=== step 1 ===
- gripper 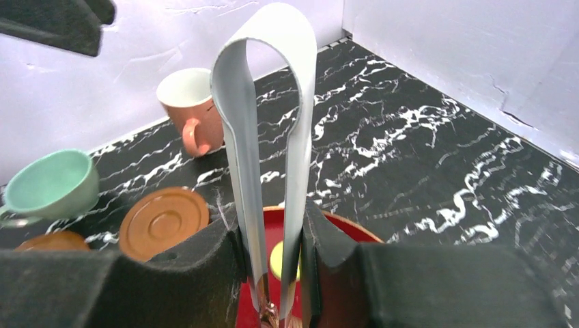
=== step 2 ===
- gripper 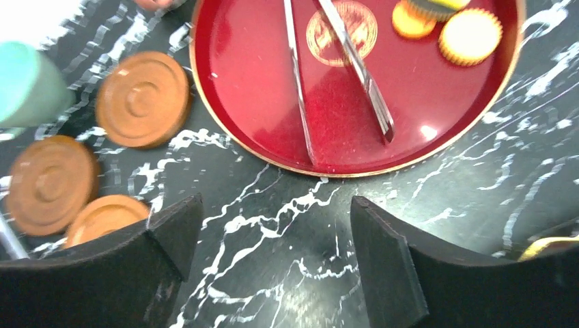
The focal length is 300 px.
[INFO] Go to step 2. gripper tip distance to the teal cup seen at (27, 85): 12 inches
